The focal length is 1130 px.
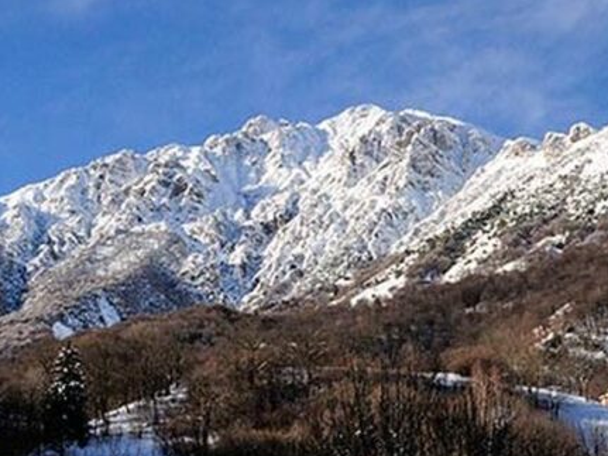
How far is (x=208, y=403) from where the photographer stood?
198 feet

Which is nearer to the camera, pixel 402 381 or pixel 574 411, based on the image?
pixel 402 381

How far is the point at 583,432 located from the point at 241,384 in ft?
83.4

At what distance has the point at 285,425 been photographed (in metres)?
68.4

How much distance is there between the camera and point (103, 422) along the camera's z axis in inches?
2764

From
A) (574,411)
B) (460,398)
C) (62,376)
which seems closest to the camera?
(460,398)

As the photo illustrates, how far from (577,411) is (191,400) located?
1006 inches

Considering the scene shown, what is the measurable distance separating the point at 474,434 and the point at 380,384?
1586 cm

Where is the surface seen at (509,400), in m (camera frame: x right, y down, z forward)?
(10.84, 9.07, 59.77)

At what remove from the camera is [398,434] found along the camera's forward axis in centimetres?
3996

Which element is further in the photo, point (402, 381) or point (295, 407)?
point (295, 407)

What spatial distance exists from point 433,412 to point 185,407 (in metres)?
34.0

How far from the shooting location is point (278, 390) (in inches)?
3137

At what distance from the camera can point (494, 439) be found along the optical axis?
39.3 metres

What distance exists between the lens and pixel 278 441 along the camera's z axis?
54984 mm

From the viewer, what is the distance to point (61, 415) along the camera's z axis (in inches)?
2377

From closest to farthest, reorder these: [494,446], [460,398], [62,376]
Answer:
[494,446]
[460,398]
[62,376]

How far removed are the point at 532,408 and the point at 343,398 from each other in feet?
59.2

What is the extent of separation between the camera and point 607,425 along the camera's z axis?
68.6 metres

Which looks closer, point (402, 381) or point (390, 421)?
point (390, 421)

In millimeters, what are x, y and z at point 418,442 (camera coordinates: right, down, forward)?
(3938, 7400, 38986)

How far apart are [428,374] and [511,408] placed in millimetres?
23714

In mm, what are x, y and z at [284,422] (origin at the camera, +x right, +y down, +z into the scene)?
(-1220, 12031, 69504)
